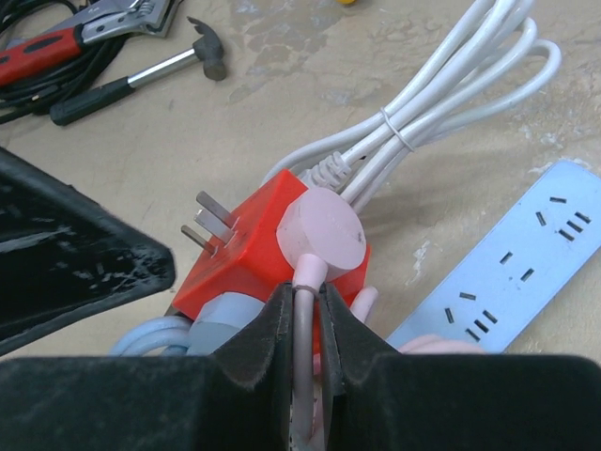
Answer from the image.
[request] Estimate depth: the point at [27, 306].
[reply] 98mm.
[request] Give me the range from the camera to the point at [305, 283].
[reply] 141mm.
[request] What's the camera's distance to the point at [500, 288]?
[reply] 200mm.
